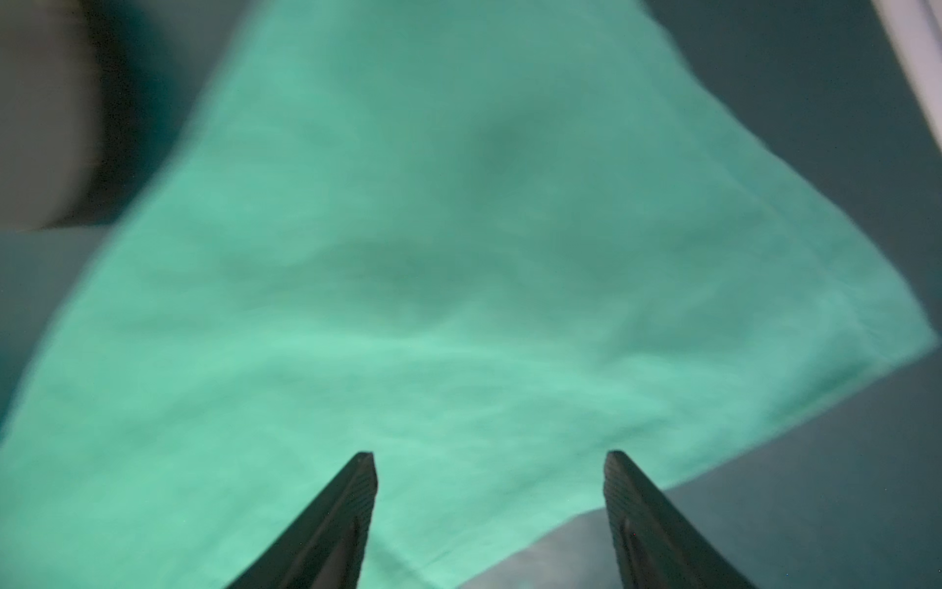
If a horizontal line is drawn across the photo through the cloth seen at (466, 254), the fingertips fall below it.
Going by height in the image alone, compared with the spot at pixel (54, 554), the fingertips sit higher.
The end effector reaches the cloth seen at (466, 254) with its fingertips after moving 0.4cm to the left, 3.9cm up and 6.6cm forward.
